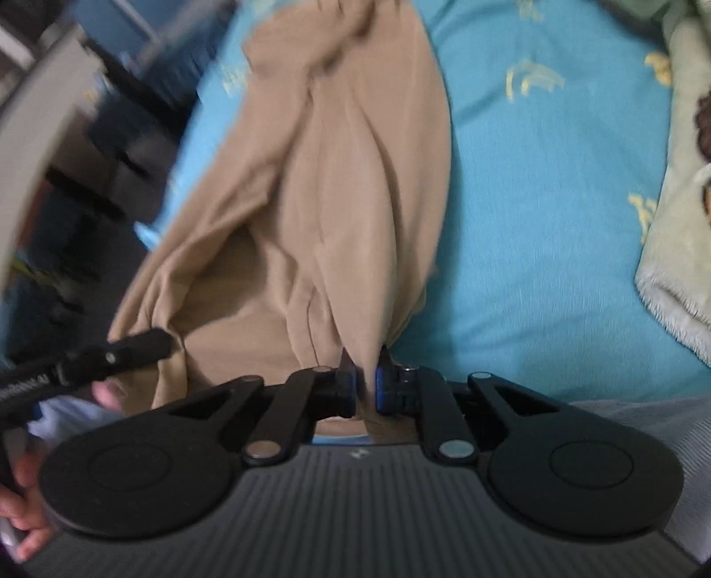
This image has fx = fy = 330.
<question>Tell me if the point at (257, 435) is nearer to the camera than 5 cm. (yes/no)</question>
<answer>no</answer>
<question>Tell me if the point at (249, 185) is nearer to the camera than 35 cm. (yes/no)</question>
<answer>yes</answer>
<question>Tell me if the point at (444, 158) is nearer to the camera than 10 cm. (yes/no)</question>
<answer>no</answer>
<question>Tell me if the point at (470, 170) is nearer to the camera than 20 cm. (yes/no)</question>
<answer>no</answer>
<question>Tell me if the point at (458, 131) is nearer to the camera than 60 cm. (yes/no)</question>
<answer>yes</answer>
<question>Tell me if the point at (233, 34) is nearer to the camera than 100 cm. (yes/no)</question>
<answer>yes</answer>
